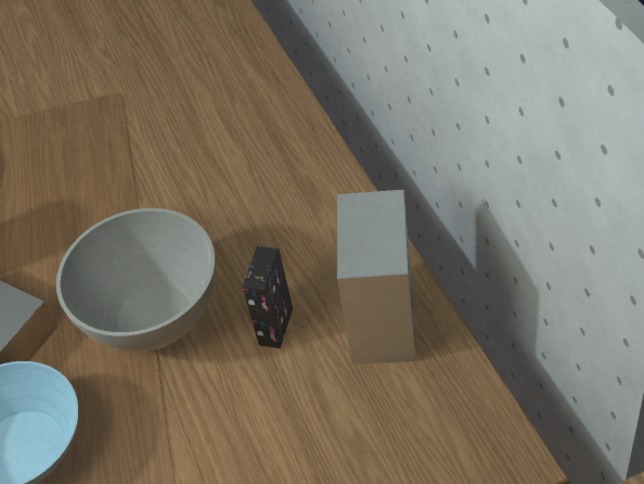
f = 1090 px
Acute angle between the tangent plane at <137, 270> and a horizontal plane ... 54°
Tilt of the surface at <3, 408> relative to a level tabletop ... 54°
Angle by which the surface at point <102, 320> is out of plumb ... 36°
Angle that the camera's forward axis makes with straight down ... 40°
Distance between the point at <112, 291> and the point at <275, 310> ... 19.1 cm
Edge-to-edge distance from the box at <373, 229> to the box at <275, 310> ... 6.1 cm
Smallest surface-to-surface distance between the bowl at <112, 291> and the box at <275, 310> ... 3.8 cm
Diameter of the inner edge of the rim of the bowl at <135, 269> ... 15.1 cm
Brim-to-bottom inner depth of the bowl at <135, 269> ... 7.8 cm
